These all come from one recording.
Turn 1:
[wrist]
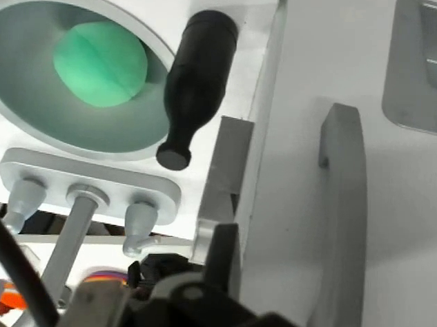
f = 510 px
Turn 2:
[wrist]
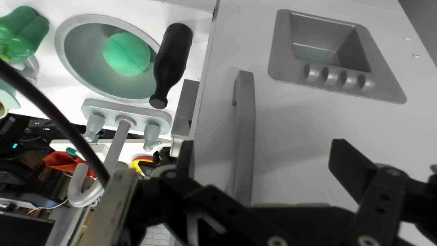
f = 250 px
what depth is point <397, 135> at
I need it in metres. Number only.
0.226
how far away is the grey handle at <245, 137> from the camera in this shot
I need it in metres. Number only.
0.174
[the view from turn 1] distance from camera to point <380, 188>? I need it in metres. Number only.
0.221
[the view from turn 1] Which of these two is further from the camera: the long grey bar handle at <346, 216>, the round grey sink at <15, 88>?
round grey sink
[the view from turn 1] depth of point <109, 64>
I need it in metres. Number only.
0.386
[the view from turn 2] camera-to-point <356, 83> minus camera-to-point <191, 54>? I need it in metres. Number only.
-0.073
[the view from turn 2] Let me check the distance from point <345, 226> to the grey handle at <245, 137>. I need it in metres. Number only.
0.096
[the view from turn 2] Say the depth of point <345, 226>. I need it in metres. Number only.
0.085
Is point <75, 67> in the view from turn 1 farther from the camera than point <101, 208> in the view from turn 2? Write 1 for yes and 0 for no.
1
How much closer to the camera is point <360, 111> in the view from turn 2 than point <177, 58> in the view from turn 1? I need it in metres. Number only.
0.066
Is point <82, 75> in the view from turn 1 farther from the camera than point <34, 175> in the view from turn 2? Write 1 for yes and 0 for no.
0
